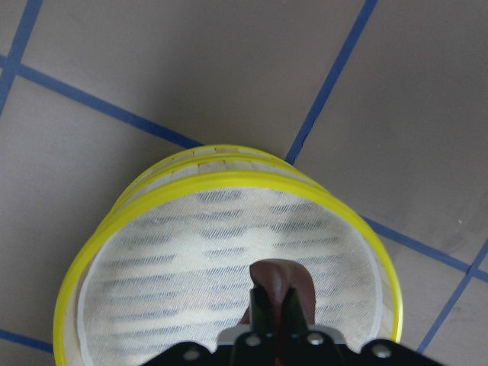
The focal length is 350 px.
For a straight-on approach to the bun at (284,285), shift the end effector 4 millimetres to the right and 15 millimetres up.
